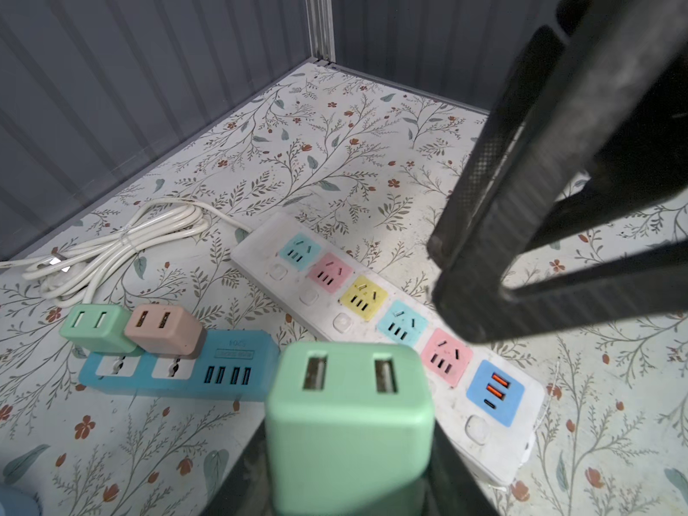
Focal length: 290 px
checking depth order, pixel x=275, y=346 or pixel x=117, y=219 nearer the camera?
The nearer to the camera, of pixel x=275, y=346 and pixel x=117, y=219, is pixel x=275, y=346.
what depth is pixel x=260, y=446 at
In camera coordinates, pixel x=260, y=446 has a depth of 7.5 cm.
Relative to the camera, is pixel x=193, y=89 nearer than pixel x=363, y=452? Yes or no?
No
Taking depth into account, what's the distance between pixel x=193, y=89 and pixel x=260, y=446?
As the crow flies, pixel x=193, y=89 to pixel x=260, y=446 is 55.9 cm.
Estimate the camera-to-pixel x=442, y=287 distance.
Pixel x=442, y=287 sits 7.0 cm from the camera.
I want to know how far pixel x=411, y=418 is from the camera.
Pixel x=411, y=418 sits 6.4 cm from the camera.
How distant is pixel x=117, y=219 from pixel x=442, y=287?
The 3D distance between pixel x=442, y=287 and pixel x=117, y=219 comes to 45.5 cm.
